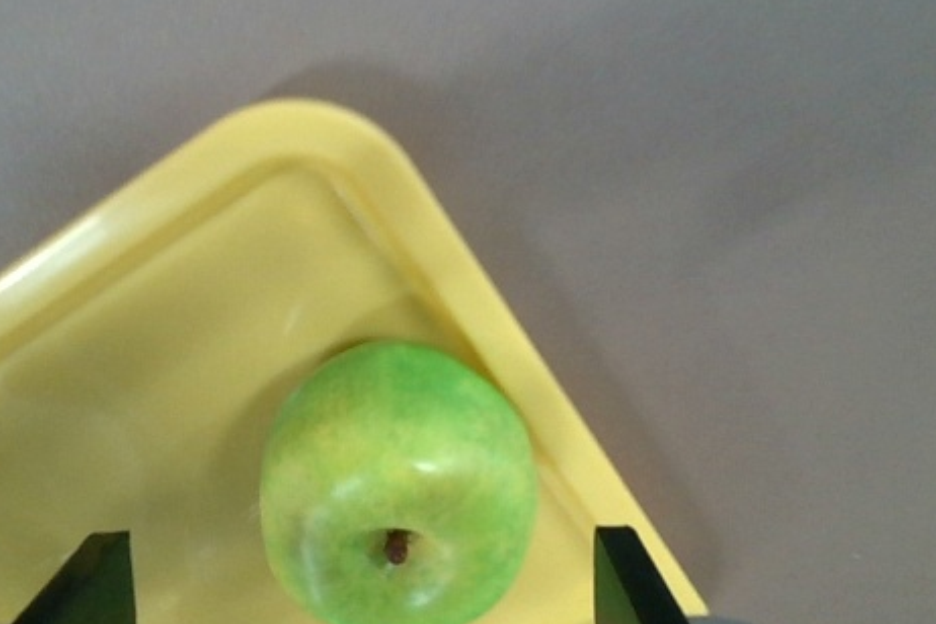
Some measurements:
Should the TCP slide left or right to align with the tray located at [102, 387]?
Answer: Left
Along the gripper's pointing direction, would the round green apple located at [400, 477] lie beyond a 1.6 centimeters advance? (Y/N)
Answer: Y
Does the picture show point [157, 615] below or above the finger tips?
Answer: Below
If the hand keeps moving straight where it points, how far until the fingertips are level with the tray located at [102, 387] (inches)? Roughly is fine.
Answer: Around 4 inches
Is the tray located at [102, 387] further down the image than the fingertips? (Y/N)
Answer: N
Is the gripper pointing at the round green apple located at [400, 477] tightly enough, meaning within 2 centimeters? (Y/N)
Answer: Y
